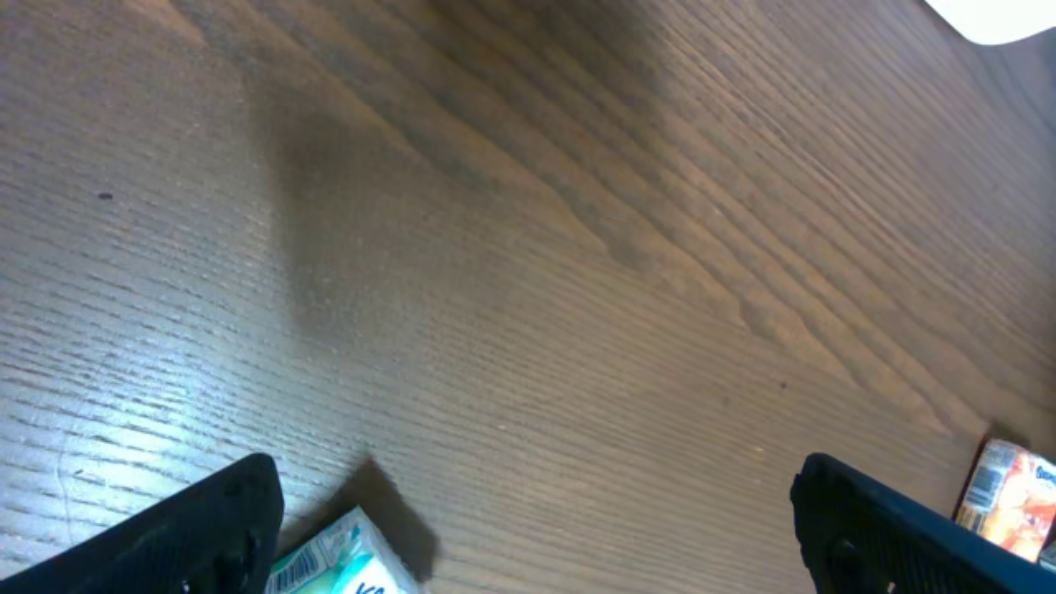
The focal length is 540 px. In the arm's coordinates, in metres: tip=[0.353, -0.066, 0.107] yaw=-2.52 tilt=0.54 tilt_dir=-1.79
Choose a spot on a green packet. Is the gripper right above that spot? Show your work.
Green packet: pixel (347, 561)
Going straight down, the gripper lands at: (401, 353)
Offset right in the image ≈ -0.023 m
Offset up in the image ≈ -0.062 m
Image right, in the arm's axes = (cos(yaw), sin(yaw)) = (cos(-2.52), sin(-2.52)) = (-0.813, -0.582)
Image up, in the arm's axes = (-sin(yaw), cos(yaw)) = (0.582, -0.813)
Move = offset right × image right + offset up × image up = -0.023 × (-0.813, -0.582) + (-0.062) × (0.582, -0.813) = (-0.017, 0.064) m
New position = tip + move = (0.353, -0.066) + (-0.017, 0.064) = (0.336, -0.002) m
Distance to move = √((-0.017)² + 0.064²) = 0.066 m
Lined up (within 0.02 m)? 0.066 ≥ 0.02, so no
